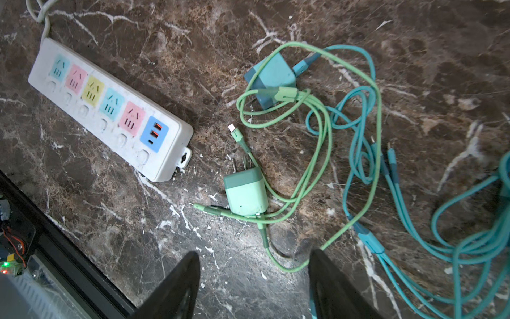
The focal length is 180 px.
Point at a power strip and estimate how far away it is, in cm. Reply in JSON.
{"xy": [108, 108], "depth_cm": 24.4}
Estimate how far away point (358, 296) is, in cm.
6.5
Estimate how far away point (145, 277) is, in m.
0.25
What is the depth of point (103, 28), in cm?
29.8
